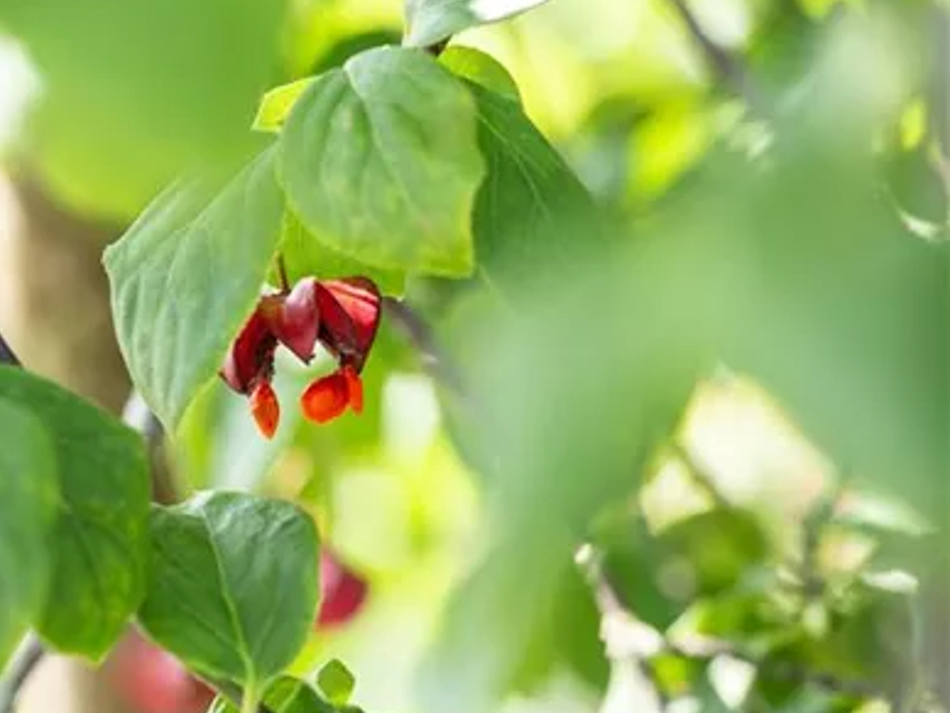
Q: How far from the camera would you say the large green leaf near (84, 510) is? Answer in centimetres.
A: Approx. 49.3 centimetres
